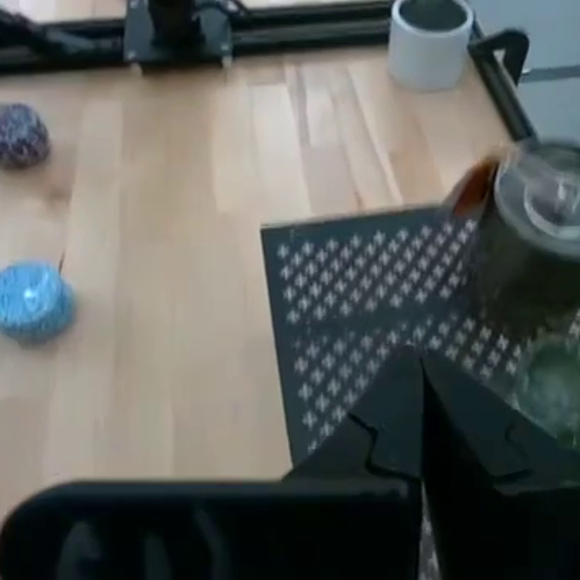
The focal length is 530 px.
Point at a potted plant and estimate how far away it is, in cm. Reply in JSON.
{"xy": [433, 20], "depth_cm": 59.8}
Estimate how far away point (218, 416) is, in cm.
42.1
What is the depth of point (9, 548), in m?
0.035
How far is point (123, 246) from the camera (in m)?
0.502
